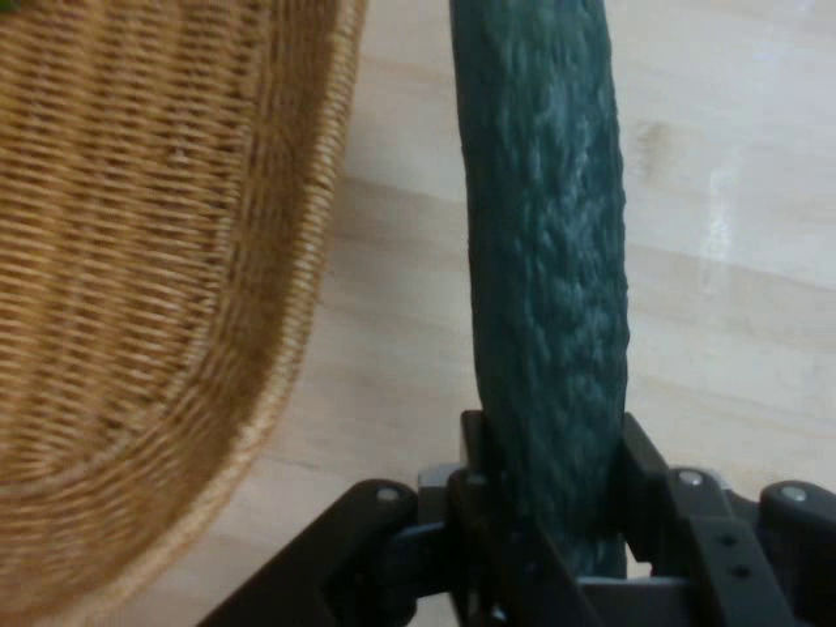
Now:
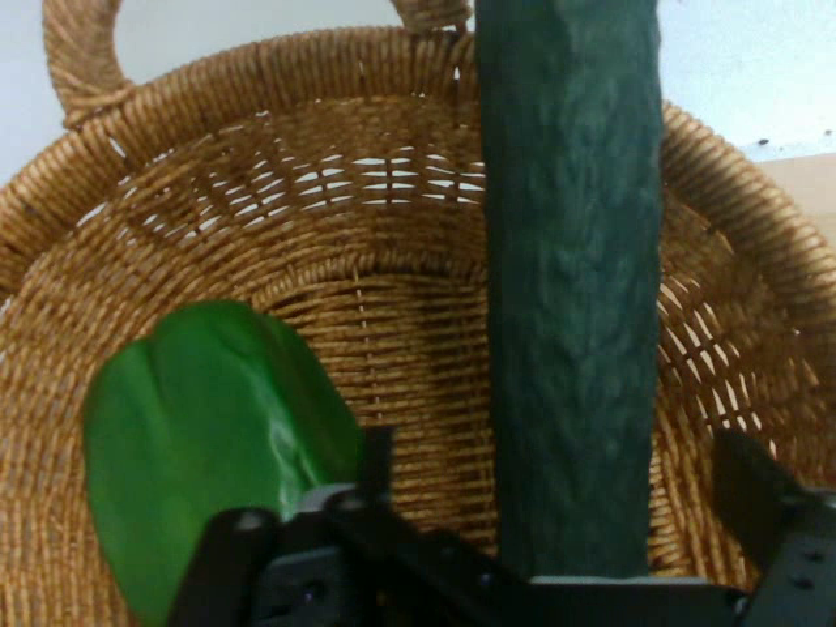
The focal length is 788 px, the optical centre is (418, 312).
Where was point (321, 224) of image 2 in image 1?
out of view
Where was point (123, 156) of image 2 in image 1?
out of view
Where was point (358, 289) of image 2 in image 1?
out of view
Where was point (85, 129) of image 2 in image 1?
out of view
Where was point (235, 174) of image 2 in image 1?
out of view
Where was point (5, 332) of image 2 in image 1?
out of view
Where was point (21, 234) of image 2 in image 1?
out of view
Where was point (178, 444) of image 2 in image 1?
out of view
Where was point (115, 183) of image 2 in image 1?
out of view
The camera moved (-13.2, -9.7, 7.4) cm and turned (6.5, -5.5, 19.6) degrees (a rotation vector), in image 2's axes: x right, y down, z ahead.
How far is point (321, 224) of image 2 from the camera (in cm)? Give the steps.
Match in image 1: out of view, so can't triangulate
Depth ≈ 27.0 cm
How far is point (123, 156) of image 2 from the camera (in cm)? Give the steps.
Match in image 1: out of view, so can't triangulate
Depth ≈ 22.6 cm
